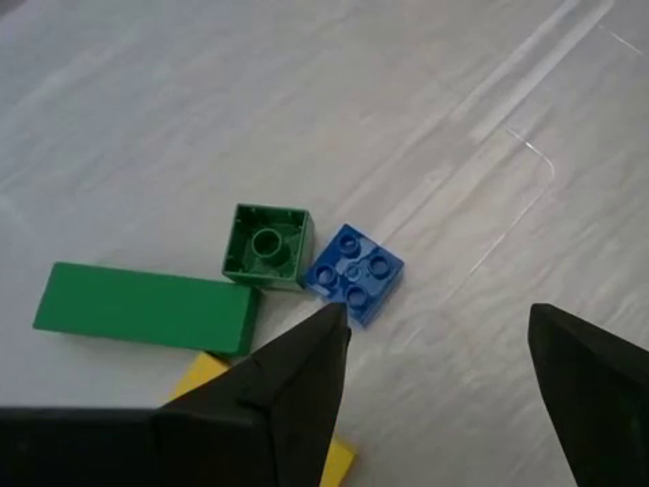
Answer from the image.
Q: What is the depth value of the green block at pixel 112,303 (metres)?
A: 0.188 metres
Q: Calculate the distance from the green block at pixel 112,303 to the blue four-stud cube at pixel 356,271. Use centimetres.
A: 10.7 centimetres
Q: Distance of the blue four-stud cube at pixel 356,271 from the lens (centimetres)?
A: 18.6 centimetres
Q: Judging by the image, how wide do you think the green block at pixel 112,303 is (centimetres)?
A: 2.9 centimetres
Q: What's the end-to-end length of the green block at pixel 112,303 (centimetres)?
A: 9.3 centimetres
